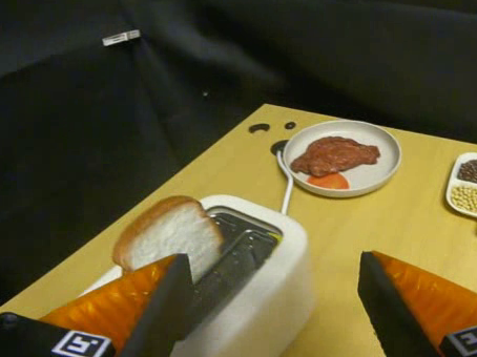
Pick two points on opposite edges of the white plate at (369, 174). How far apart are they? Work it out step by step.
True size: about 20.4 cm
Edge pixels: (284, 158), (399, 158)
Size in the image = 399 - 284 = 115 px
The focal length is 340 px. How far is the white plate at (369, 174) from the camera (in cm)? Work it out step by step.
Depth = focal length * true size / size in the image = 340 * 20.4 / 115 = 60.3 cm
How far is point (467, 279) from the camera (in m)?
0.341
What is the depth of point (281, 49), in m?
0.764
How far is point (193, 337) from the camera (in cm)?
17.5
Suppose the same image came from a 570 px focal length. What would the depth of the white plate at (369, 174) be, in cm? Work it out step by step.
Depth = focal length * true size / size in the image = 570 * 20.4 / 115 = 101.1 cm
